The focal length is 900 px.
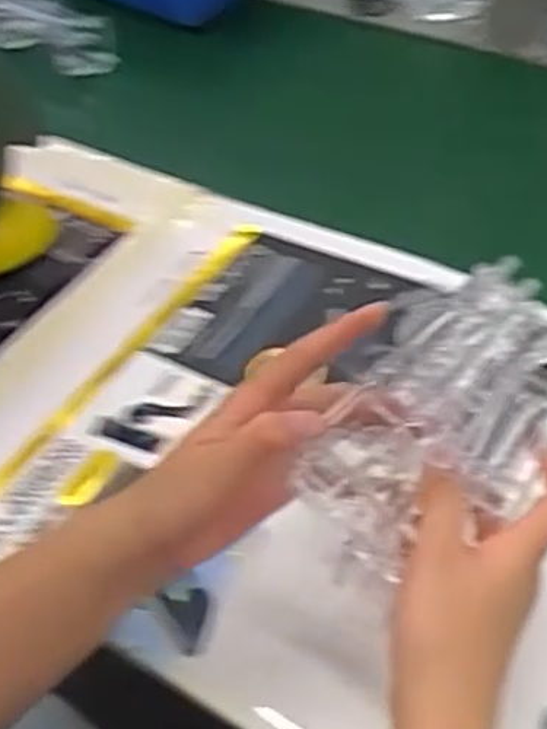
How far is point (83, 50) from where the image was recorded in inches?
35.81

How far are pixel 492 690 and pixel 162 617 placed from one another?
0.728ft

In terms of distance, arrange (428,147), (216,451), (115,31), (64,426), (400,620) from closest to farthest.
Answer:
1. (400,620)
2. (216,451)
3. (64,426)
4. (428,147)
5. (115,31)

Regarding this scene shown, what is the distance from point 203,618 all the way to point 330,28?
0.656m

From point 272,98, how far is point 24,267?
0.326 meters

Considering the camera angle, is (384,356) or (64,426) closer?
(384,356)

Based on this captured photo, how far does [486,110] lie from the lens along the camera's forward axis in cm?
82.8

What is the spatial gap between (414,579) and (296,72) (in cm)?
66.6

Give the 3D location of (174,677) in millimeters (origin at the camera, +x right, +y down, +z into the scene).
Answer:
(-51, 163, 474)

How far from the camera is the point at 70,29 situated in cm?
91.5

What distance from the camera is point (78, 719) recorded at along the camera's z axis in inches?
24.09

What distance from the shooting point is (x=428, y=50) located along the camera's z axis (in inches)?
34.51

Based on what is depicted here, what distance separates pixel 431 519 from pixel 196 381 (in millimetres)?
270

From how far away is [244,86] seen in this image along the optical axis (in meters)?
0.908

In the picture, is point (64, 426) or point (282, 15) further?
point (282, 15)

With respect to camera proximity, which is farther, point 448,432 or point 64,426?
point 64,426

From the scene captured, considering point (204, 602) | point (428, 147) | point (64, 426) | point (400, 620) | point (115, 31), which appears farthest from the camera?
point (115, 31)

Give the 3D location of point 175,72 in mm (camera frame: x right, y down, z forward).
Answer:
(-98, -297, 927)

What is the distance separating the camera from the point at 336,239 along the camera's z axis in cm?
67.7

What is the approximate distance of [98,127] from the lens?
34.72 inches

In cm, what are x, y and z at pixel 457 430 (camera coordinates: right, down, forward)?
(8.3, 3.0, 40.2)

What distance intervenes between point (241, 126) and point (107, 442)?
0.410 m

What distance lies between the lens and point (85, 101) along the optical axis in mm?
903
